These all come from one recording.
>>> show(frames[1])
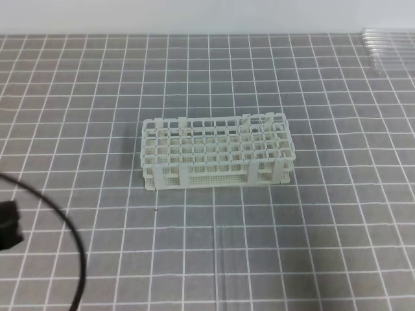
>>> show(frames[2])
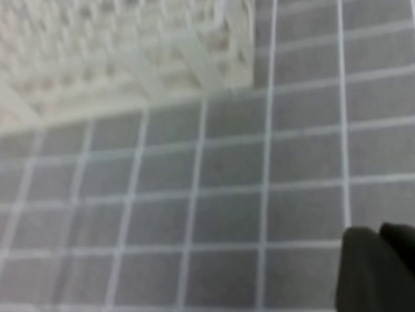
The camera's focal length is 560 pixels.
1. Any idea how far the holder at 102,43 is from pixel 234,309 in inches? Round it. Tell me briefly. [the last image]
Close to 8 inches.
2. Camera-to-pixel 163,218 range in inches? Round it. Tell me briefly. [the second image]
About 14 inches from the camera.
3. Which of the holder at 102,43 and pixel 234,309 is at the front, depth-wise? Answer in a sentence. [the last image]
Pixel 234,309 is nearer the lens.
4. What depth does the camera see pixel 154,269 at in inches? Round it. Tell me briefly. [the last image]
Close to 13 inches.
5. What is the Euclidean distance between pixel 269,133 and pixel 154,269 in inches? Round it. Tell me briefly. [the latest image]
4 inches
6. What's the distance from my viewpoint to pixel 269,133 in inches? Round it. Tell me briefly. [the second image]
Maybe 14 inches.
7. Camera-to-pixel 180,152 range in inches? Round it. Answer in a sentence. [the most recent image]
I'd say 15 inches.
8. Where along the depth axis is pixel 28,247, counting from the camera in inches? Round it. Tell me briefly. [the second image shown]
Roughly 15 inches from the viewpoint.
